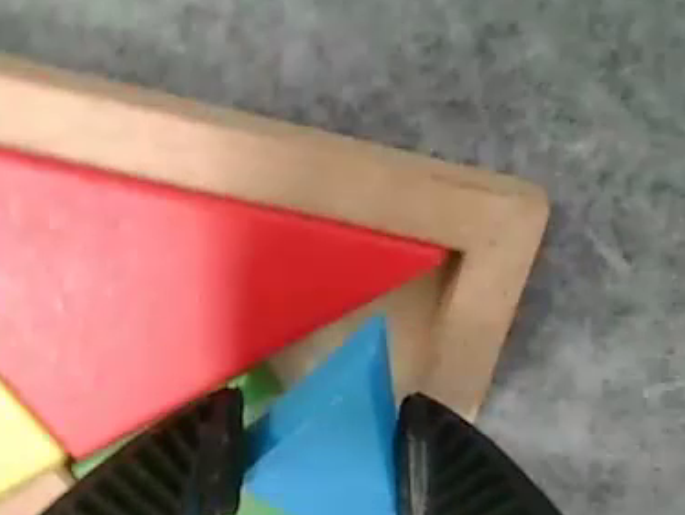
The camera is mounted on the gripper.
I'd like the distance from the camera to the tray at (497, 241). 0.121m
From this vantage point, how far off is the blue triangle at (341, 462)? 0.115m
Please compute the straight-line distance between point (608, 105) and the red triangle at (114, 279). 0.076m
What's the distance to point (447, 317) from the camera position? 0.128m
